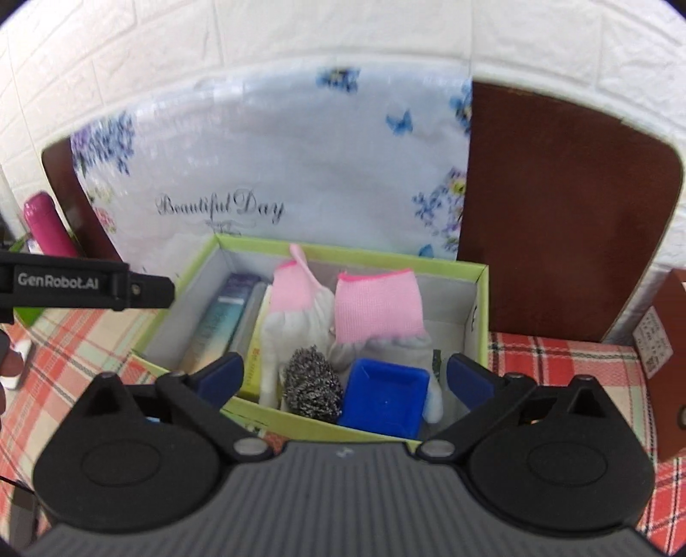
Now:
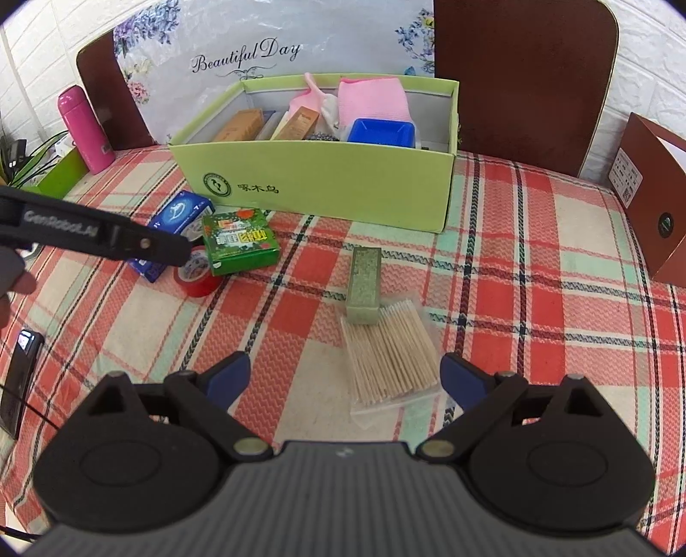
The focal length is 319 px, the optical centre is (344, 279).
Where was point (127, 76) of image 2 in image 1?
[90, 198]
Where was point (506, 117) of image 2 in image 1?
[536, 296]
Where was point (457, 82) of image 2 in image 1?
[485, 266]
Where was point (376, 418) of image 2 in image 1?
out of view
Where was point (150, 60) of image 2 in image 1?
[110, 187]
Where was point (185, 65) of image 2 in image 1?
[149, 203]
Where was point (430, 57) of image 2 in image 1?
[454, 232]
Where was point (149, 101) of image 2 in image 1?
[117, 231]
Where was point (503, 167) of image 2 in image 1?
[524, 354]
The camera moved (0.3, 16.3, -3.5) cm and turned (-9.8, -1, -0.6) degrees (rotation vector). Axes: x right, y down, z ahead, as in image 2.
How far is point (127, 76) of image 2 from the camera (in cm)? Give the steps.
In image 1: (90, 198)
Lens distortion: too large to triangulate
Estimated depth ≈ 35.4 cm
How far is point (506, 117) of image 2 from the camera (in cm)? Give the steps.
In image 1: (536, 296)
Lens distortion: too large to triangulate
Estimated depth ≈ 30.3 cm
